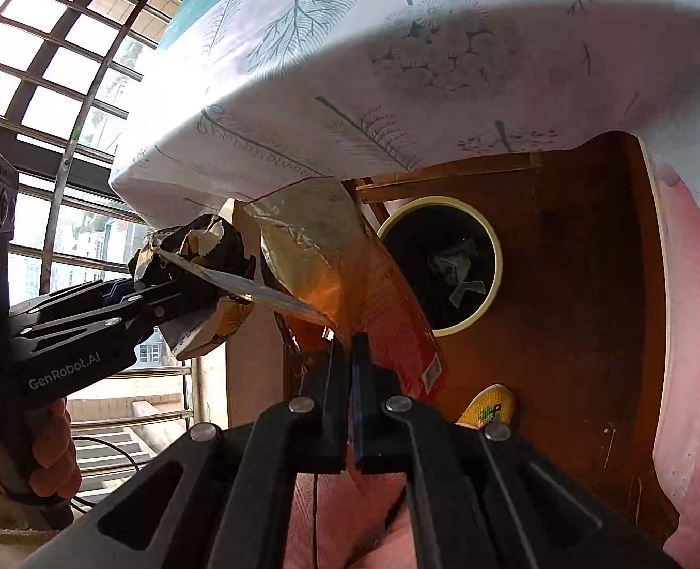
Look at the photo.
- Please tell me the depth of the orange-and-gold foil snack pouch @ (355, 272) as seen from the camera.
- The distance from the camera to the orange-and-gold foil snack pouch @ (355, 272) is 14.3 cm.
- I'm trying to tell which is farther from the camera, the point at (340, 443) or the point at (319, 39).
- Between the point at (340, 443) and the point at (319, 39), the object deeper in the scene is the point at (319, 39).
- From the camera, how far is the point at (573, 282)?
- The camera is separated from the point at (573, 282) by 58.2 cm.
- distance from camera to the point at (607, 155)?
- The camera depth at the point at (607, 155) is 53.4 cm.
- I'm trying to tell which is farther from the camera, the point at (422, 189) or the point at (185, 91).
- Comparing how far the point at (422, 189) and the point at (185, 91) are from the camera, the farther is the point at (422, 189).
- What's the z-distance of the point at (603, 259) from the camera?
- From the viewpoint of this photo, the point at (603, 259) is 54.5 cm away.
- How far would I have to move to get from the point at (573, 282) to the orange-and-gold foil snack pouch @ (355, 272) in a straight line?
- Straight-line distance, the point at (573, 282) to the orange-and-gold foil snack pouch @ (355, 272): 66.0 cm.
